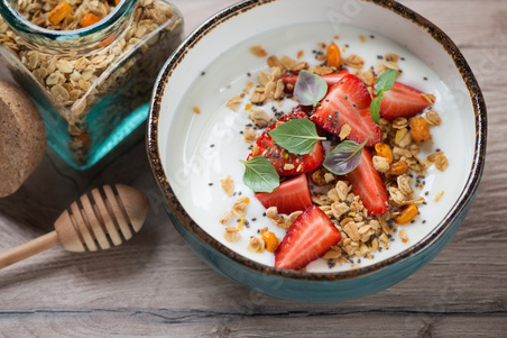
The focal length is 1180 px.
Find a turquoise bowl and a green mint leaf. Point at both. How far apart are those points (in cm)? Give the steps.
Turquoise bowl: at (325, 12), depth ≈ 59.9 cm
Green mint leaf: at (296, 136), depth ≈ 55.0 cm
Offset across the image ≈ 6.6 cm
Depth offset = 59.9 - 55.0 = 4.9 cm
Distance = sqrt(offset across the image^2 + depth offset^2) = sqrt(6.6^2 + 4.9^2) = 8.2 cm
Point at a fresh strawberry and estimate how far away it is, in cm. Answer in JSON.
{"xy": [283, 155], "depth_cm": 55.8}
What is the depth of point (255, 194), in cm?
56.3
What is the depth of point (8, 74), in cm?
58.2
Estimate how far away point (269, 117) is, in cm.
58.4
